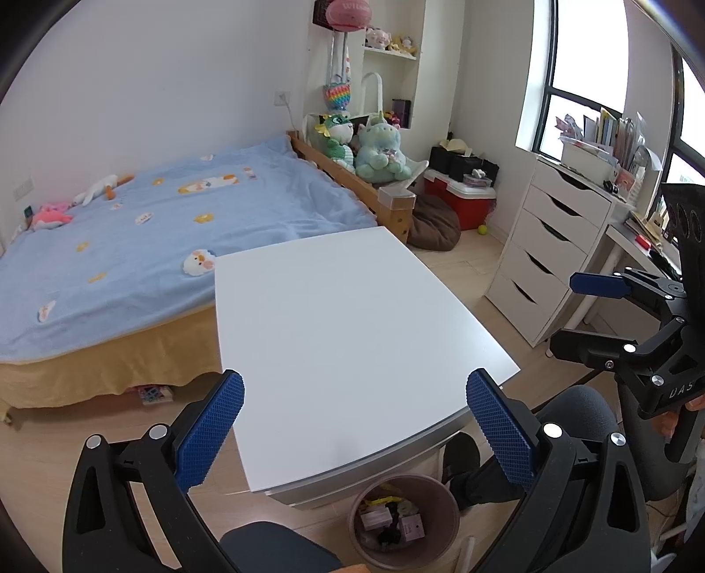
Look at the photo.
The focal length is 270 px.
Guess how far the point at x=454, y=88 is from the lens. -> The camera is 129.0 centimeters from the point at x=454, y=88.
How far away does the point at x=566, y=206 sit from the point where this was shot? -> Maybe 67.5 centimeters.
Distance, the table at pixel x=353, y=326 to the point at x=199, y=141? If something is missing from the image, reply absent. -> They're about 145.8 centimeters apart.
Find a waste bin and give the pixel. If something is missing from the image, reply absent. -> x=403, y=520
